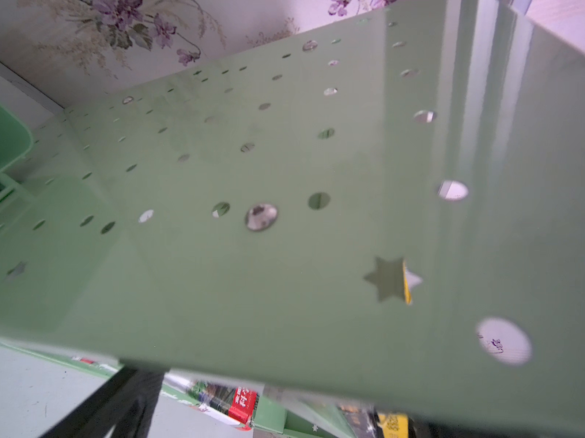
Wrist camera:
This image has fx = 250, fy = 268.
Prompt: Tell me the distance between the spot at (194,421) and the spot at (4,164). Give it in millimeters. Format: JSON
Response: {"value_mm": 439}

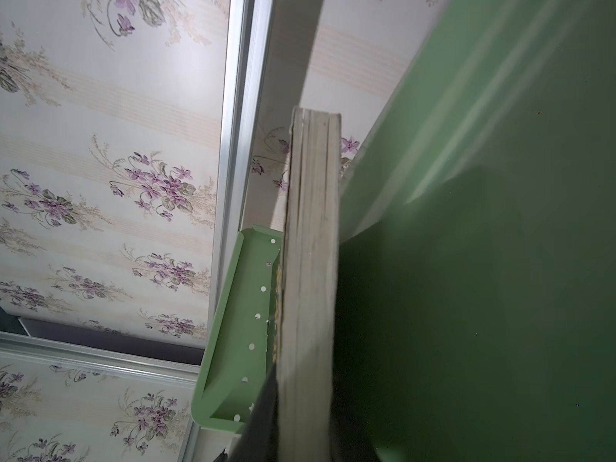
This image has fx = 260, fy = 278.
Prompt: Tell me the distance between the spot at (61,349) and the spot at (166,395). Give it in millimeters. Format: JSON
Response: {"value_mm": 284}

